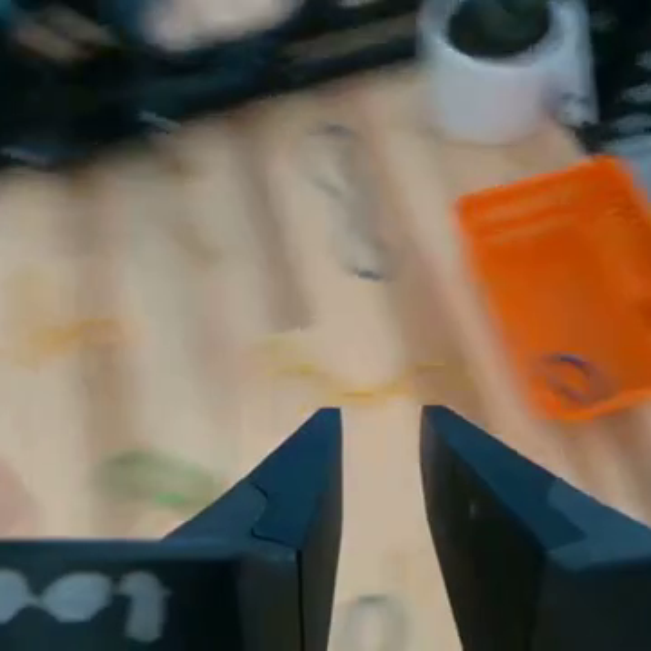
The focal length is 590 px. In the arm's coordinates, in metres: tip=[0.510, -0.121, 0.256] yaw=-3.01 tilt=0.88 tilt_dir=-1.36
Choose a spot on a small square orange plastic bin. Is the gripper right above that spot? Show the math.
Small square orange plastic bin: pixel (615, 328)
Where the gripper would land: (397, 589)
Offset right in the picture ≈ 0.148 m
Offset up in the picture ≈ 0.149 m
Picture right, in the arm's axes = (cos(yaw), sin(yaw)) = (cos(-3.01), sin(-3.01)) = (-0.991, -0.131)
Picture up, in the arm's axes = (-sin(yaw), cos(yaw)) = (0.131, -0.991)
Move = offset right × picture right + offset up × picture up = 0.148 × (-0.991, -0.131) + 0.149 × (0.131, -0.991) = (-0.127, -0.167) m
New position = tip + move = (0.510, -0.121) + (-0.127, -0.167) = (0.383, -0.288) m
Length of the move = √((-0.127)² + (-0.167)²) = 0.210 m
Lined up (within 0.02 m)? 0.210 ≥ 0.02, so no
